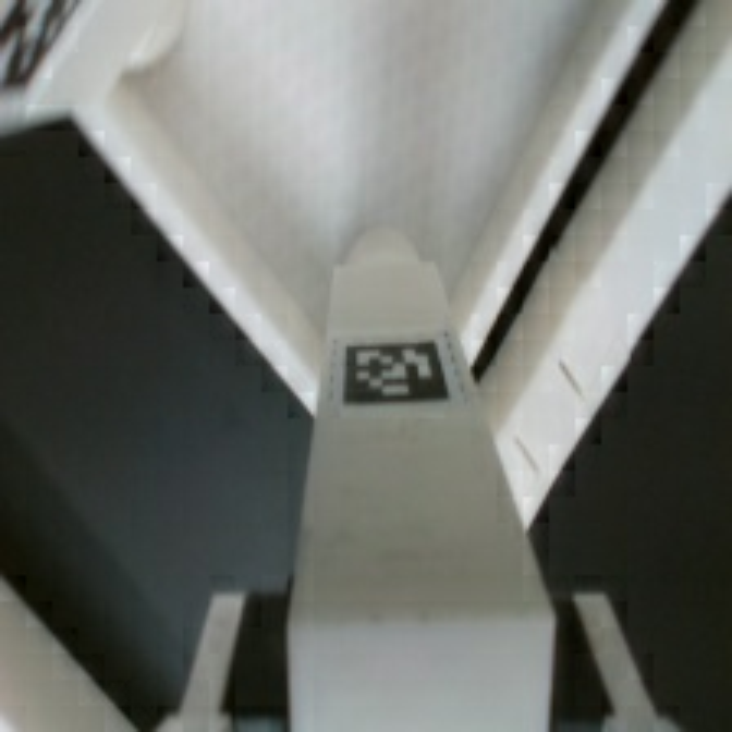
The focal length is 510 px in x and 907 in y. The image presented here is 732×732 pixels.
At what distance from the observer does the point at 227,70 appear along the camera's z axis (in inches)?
6.85

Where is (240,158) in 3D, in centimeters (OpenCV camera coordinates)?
(-4.5, -3.9, 17.9)

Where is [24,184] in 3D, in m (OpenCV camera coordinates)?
(-0.124, -0.035, 0.184)

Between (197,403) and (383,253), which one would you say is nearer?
(383,253)

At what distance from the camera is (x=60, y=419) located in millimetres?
200

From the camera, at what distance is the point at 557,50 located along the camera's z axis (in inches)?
6.82

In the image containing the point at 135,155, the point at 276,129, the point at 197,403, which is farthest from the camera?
the point at 197,403

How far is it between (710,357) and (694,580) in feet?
0.18

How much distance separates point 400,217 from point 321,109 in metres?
0.03

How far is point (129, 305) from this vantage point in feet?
0.63

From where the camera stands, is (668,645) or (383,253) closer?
(383,253)

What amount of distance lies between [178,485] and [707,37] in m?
0.20

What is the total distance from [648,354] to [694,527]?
0.05 meters

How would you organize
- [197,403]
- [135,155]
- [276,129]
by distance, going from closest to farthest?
[135,155], [276,129], [197,403]

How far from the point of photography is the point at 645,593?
0.700 ft

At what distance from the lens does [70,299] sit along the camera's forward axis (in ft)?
0.63

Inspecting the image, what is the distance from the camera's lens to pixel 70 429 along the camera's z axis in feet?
0.66

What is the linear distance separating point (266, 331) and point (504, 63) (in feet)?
0.31

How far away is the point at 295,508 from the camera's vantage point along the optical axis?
0.680 feet

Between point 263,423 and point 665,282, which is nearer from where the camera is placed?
point 665,282

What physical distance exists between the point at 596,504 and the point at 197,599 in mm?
163

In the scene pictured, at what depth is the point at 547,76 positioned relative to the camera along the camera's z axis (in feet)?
0.57

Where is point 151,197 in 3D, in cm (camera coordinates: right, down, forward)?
(-6.7, -2.8, 15.7)
